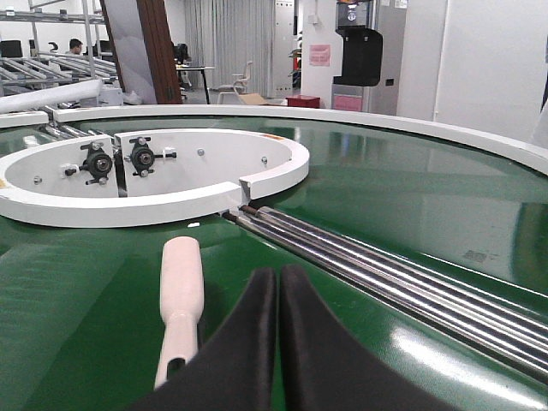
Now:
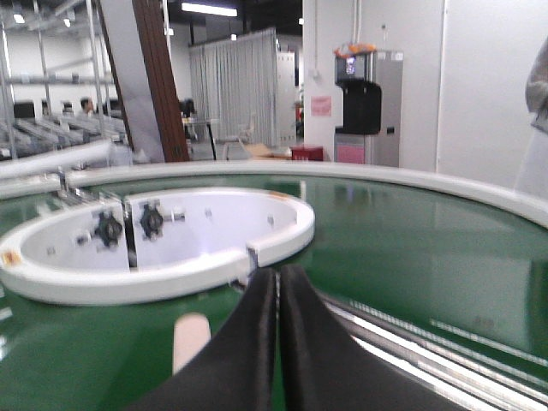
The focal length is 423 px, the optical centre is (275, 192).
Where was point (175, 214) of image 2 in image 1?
[167, 153]
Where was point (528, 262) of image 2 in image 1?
[520, 203]
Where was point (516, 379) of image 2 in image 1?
[504, 305]
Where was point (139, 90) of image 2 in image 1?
[130, 28]
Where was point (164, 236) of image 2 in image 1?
[155, 173]
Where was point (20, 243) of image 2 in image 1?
[6, 170]
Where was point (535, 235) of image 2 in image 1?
[530, 179]
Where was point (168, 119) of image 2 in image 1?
[160, 60]
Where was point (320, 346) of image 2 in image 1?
on the gripper
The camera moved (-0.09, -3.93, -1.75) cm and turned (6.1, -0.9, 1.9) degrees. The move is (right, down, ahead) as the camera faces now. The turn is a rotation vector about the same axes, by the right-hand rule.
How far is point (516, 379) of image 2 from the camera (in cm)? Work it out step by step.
Same point in image 1: (504, 305)
Lens distortion: small
Corrected for the turn = (504, 305) rotated by (-6.1, 0.9, -1.9) degrees = (525, 348)
Parallax in y = 348 - 379 = -31 px
Pixels from centre = 348 - 192 = 156 px
Depth = (focal length × move down - pixels from centre × move ahead) / parallax = (423 × (-3.93) - 156 × (-1.75)) / (-31) = (-1662.39 - (-273)) / (-31) = -1389.39 / (-31) = 44.8 cm
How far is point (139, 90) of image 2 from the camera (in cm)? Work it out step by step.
Same point in image 1: (130, 28)
Lens distortion: small
Corrected for the turn = (130, 28) rotated by (-6.1, 0.9, -1.9) degrees = (138, 83)
Parallax in y = 83 - 90 = -7 px, too small to triangulate
Depth by eye ≈ 207.8 cm
